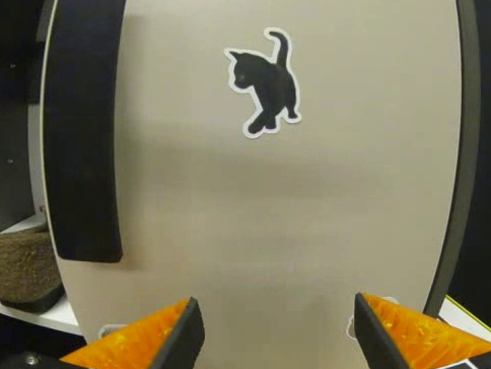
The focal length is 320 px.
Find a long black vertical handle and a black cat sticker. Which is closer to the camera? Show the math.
Long black vertical handle: at (82, 45), depth ≈ 10.8 cm
Black cat sticker: at (263, 77), depth ≈ 16.1 cm
Depths: 10.8 < 16.1
Answer: long black vertical handle
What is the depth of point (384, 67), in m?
0.174
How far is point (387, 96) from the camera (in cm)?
17.6
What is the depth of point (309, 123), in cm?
16.9
